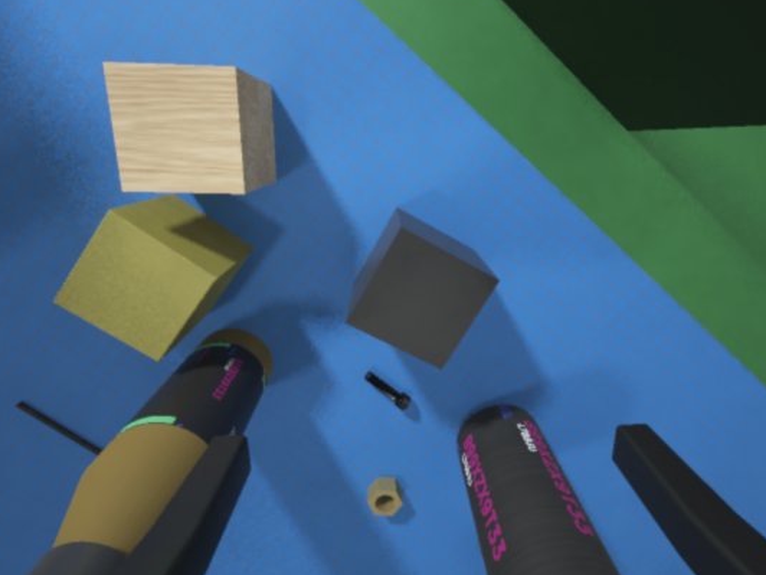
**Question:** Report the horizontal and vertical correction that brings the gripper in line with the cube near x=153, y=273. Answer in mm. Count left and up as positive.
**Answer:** [110, 32]

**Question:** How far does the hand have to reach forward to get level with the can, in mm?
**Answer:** 45

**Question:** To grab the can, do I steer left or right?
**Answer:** right

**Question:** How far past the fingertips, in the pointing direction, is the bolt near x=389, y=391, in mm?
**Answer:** 106

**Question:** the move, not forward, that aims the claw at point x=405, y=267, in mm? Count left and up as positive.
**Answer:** [6, 33]

